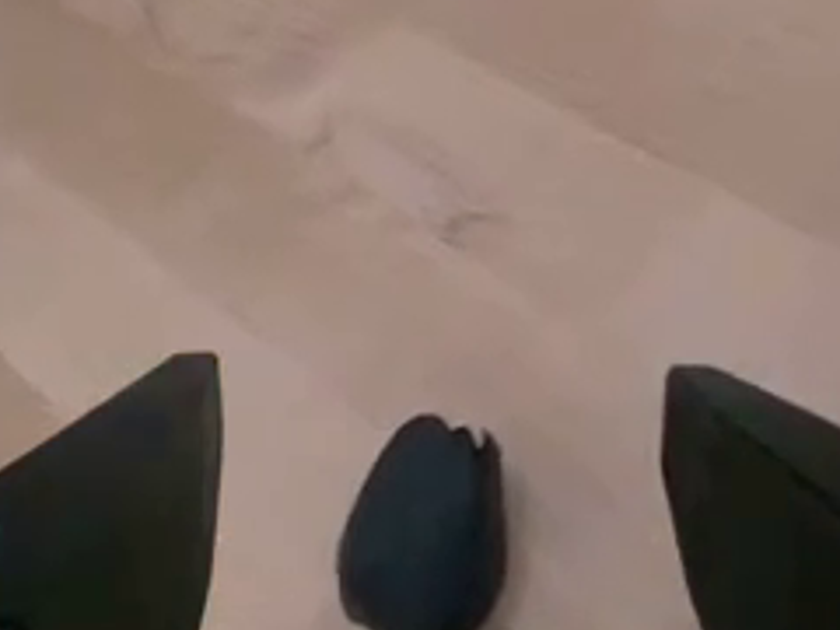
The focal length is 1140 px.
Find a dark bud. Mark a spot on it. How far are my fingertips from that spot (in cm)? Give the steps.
Where the fingertips would meet: pixel (452, 397), depth ≈ 10.9 cm
Dark bud: pixel (421, 544), depth ≈ 22.2 cm
Ahead = object depth − fingertip depth = 22.2 − 10.9 = 11.3 cm
Right of the fingertips ≈ 0.5 cm
Down from the fingertips ≈ 4.8 cm
Distance = √(ahead² + right² + down²) = √(11.3² + 0.5² + 4.8²) = 12.3 cm
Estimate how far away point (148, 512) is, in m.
0.077
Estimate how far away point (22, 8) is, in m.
0.372
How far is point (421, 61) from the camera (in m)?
0.313
